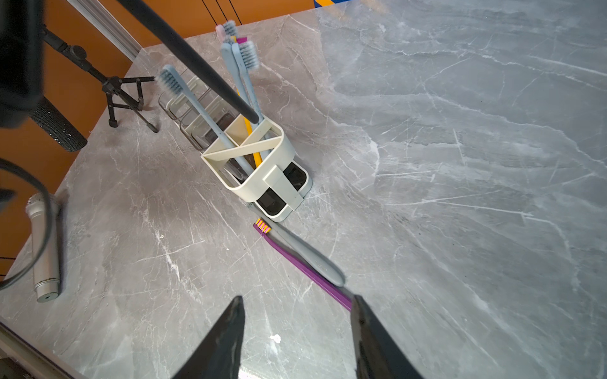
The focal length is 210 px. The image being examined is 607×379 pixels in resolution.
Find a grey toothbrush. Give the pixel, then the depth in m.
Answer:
(316,260), 0.269 m

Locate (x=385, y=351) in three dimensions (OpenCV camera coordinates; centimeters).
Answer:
(2.5, 4.5, 6.6)

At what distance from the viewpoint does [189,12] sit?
0.549 metres

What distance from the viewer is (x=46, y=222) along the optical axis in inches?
16.76

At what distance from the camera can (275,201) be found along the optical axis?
0.981ft

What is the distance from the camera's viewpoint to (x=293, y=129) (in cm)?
36.1

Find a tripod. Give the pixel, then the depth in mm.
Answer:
(123,98), 459 mm

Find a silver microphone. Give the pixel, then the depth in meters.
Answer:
(49, 251), 0.399 meters

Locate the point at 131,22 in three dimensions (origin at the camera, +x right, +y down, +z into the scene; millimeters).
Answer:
(-507, -458, 605)

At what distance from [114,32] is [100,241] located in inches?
23.99

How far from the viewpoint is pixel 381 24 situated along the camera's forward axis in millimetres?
392

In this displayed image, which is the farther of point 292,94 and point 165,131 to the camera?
point 165,131

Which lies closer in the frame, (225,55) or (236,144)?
(225,55)

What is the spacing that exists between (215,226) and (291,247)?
13.2cm

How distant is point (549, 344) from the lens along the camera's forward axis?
194 millimetres

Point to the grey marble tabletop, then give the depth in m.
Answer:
[462,164], 0.266 m

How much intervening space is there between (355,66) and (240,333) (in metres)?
0.399

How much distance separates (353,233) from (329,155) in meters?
0.114

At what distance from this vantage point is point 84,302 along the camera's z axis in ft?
1.170

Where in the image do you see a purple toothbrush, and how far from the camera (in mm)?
(297,261), 270 mm

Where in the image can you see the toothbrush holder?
[263, 170]

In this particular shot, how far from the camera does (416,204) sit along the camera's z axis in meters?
0.264

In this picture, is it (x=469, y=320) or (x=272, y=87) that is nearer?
(x=469, y=320)
